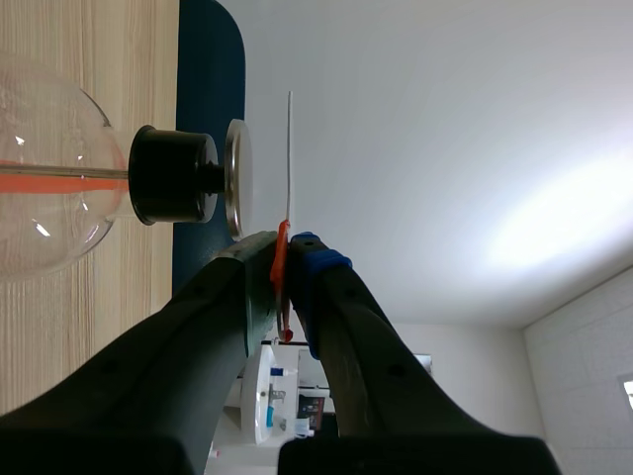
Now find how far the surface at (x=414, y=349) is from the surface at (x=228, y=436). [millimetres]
Approximately 1244 mm

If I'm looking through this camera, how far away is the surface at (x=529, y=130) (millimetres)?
Approximately 1133 mm

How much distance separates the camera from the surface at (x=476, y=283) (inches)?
Approximately 79.7 in

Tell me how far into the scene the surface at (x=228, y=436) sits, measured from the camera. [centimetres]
Approximately 211.4 cm

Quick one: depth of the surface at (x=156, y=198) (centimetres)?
Approximately 14.2 cm

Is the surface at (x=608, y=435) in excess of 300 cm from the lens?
No

